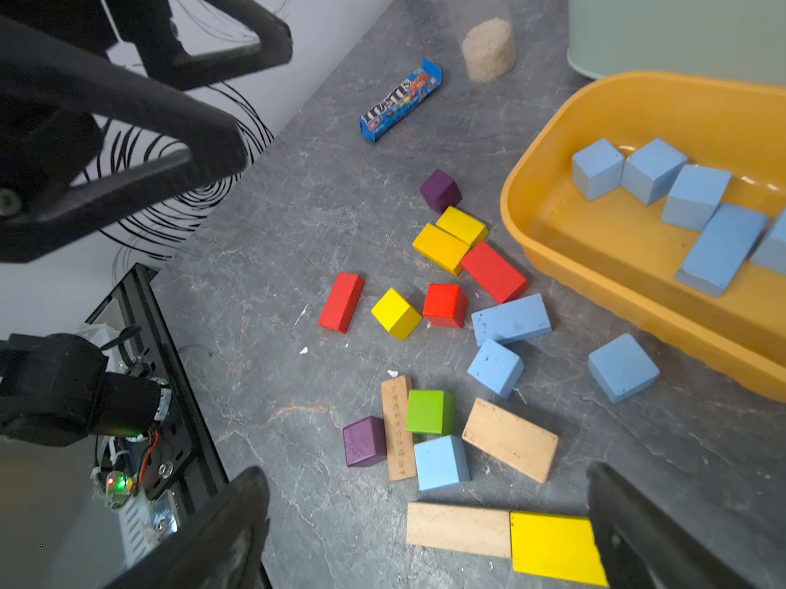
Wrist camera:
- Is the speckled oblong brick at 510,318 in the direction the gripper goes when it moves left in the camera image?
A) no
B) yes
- A)
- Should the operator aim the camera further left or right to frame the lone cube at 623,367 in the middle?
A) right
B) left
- A)
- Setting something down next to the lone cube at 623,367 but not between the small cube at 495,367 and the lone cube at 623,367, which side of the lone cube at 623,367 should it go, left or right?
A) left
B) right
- B)
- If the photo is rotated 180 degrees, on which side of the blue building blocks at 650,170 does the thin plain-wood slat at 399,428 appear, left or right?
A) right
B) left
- A)
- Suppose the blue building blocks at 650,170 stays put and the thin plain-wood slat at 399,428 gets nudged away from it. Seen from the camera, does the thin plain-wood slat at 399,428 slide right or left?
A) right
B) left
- B)
